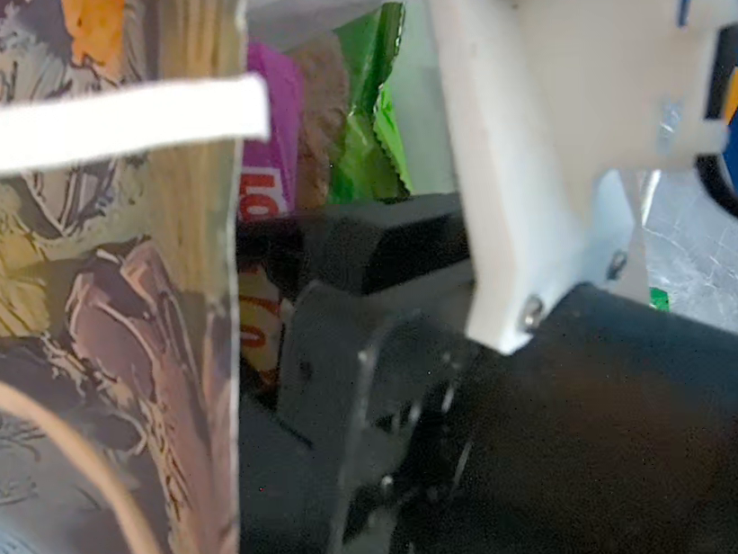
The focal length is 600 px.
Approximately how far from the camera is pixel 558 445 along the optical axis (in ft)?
0.311

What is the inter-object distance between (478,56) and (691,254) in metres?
0.632

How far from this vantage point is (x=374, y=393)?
8.2 centimetres

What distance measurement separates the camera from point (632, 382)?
97 mm

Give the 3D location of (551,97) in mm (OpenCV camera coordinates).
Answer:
(27, -26, 104)

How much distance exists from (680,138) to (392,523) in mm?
68

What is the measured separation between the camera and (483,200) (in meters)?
0.094

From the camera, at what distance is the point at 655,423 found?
94mm

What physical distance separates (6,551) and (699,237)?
678mm

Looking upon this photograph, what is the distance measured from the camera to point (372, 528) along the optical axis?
97 mm

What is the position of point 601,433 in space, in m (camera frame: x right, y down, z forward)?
(0.030, 0.020, 0.094)

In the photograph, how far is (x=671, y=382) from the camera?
0.097 metres

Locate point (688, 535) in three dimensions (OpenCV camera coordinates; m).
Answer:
(0.038, 0.030, 0.087)

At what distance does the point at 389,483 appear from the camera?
0.313ft

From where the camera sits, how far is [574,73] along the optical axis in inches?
4.03

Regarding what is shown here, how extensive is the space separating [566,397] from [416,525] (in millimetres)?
32
